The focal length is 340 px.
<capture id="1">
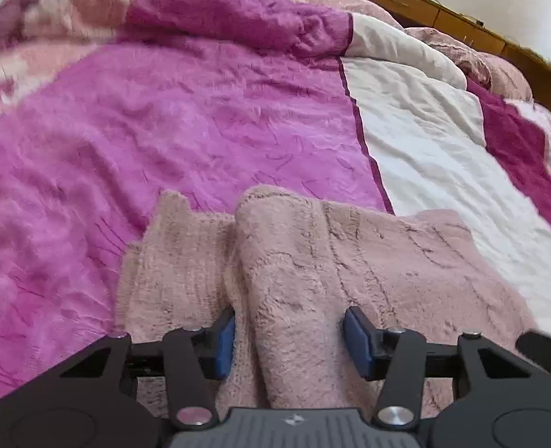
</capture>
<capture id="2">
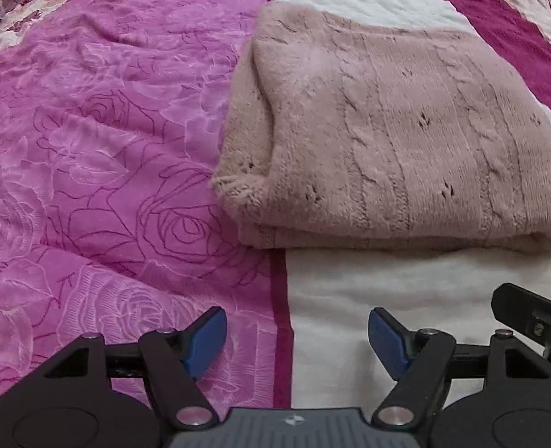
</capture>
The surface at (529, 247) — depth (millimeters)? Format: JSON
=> {"result_mm": 168}
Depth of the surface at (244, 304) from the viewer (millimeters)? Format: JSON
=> {"result_mm": 173}
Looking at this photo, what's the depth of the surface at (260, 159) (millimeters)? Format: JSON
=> {"result_mm": 166}
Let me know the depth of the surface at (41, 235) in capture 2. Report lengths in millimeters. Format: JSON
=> {"result_mm": 180}
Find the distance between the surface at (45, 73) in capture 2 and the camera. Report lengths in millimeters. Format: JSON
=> {"result_mm": 288}
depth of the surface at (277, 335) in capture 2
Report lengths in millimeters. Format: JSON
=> {"result_mm": 161}
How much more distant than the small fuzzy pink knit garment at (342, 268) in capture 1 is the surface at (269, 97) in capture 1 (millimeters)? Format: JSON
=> {"result_mm": 252}
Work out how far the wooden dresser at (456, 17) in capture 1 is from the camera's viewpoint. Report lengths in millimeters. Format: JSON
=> {"result_mm": 1793}
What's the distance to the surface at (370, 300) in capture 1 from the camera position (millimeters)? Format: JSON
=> {"result_mm": 151}
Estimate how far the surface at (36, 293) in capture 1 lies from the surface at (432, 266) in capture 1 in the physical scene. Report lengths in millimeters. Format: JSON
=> {"result_mm": 223}
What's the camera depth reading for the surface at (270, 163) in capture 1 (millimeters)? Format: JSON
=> {"result_mm": 300}
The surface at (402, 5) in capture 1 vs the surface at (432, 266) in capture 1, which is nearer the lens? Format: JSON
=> {"result": "surface at (432, 266) in capture 1"}
